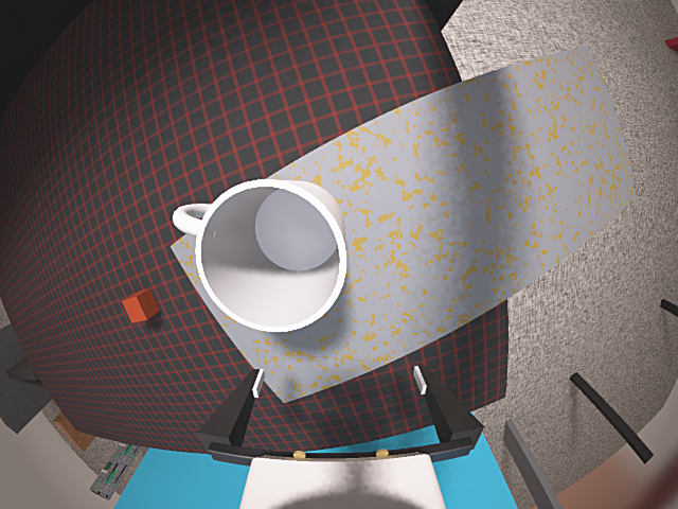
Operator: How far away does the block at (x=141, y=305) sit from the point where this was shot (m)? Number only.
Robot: 0.212
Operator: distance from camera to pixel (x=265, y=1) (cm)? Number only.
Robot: 16.2
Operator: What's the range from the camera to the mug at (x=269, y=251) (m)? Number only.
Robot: 0.216
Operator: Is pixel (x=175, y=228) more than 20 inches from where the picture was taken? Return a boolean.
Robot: False
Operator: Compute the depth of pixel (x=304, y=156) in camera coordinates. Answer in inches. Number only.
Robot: 7.9
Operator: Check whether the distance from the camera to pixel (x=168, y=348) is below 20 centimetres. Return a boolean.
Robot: False
